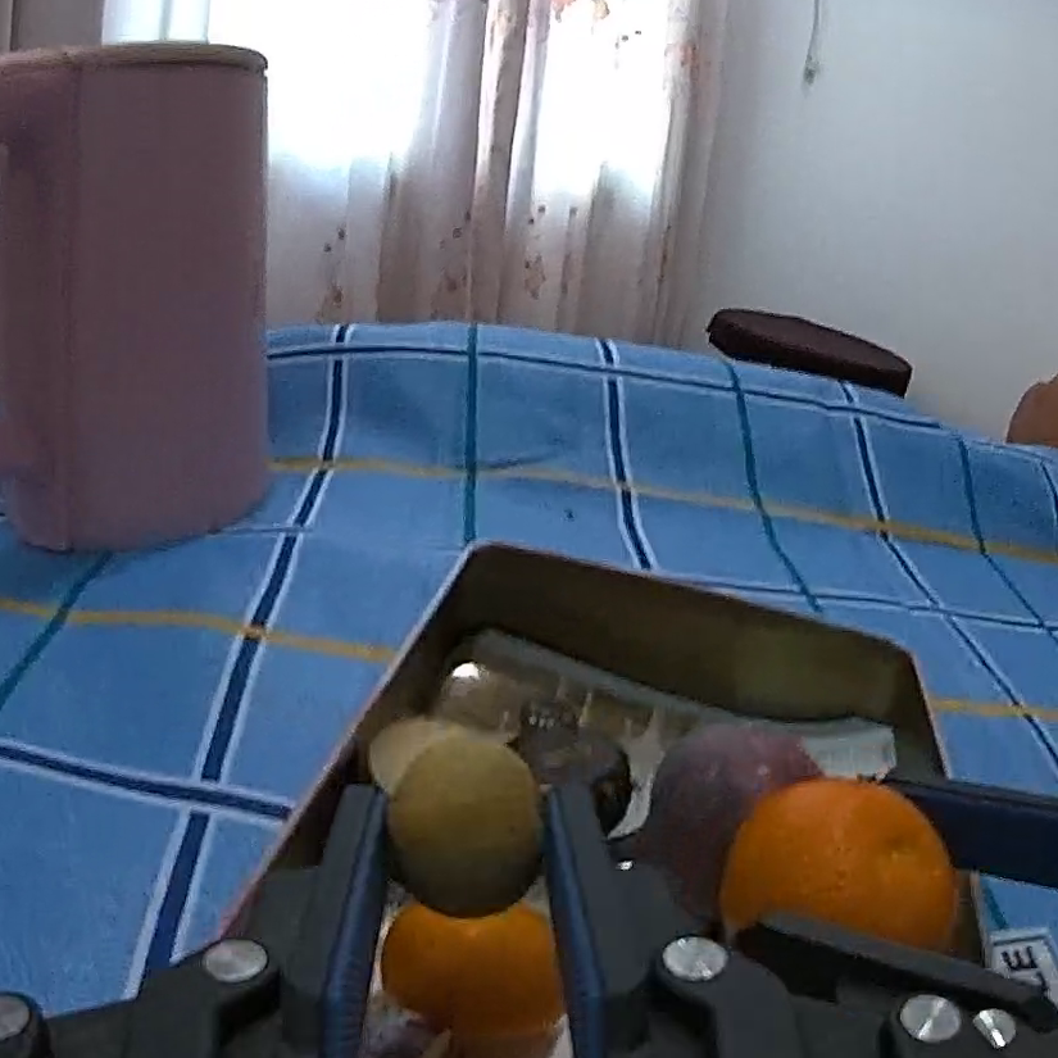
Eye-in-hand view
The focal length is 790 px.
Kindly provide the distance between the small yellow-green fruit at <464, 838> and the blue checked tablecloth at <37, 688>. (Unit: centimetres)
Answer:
~18.7 cm
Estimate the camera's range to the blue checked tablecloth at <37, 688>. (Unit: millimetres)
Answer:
~231 mm
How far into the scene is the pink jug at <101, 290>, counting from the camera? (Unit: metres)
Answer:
~0.263 m
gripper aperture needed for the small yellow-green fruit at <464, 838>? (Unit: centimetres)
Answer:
~2.3 cm
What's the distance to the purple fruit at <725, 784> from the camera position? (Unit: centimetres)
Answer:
~16.8 cm
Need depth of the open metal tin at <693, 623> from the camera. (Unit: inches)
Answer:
~9.6 in
